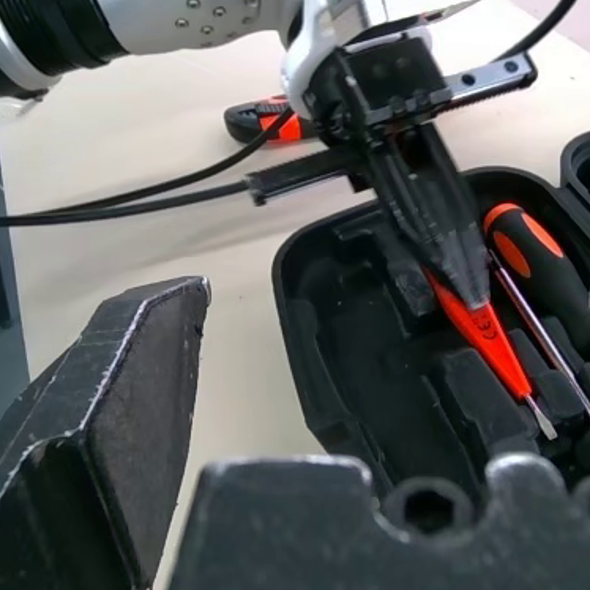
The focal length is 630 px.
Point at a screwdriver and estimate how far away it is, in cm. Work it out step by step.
Position in the image: (551, 283)
Opposite edges: (525, 297), (572, 264)
Apparent size = sqrt((572 - 525)**2 + (297 - 264)**2) = 57 px
Physical size ~ 2.4 cm
Depth = focal length * physical size / apparent size = 630 * 2.4 / 57 = 26.5 cm
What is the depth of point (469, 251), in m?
0.239
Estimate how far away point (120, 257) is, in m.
0.331
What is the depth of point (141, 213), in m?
0.353
